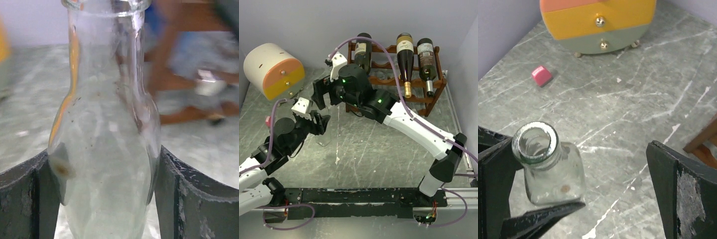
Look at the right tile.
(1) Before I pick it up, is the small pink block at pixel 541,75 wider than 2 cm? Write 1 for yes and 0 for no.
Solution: 1
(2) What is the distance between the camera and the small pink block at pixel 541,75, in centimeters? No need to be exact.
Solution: ~54 cm.
